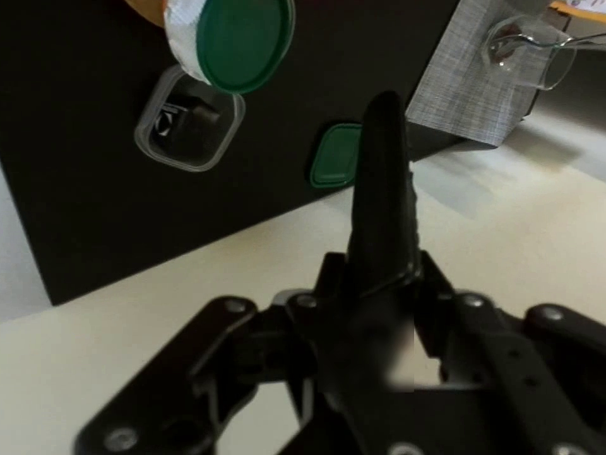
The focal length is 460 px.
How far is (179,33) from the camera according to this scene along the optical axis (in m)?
0.315

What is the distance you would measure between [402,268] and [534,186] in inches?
27.04

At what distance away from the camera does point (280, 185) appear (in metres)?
0.574

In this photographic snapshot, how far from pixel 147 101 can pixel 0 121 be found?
0.371 ft

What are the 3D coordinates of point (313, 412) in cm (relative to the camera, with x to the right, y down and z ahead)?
(0.2, 3.8, 9.5)

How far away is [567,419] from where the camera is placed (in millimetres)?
79

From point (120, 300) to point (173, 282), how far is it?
5.8 cm

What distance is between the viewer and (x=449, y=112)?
2.376ft

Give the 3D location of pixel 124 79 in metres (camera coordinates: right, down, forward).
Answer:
(-0.147, -0.121, 0.376)

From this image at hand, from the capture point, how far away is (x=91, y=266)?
0.457m

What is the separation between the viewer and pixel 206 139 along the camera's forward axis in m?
0.416

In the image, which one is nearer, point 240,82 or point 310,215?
point 240,82

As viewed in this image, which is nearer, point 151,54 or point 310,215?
point 151,54

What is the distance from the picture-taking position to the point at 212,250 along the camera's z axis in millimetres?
545

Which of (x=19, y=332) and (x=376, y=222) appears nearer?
(x=376, y=222)

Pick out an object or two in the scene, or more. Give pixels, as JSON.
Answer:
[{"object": "clear plastic container", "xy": [189, 119]}]

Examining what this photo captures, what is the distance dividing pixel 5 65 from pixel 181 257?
26.7 centimetres

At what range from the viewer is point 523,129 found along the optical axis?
2.917 feet
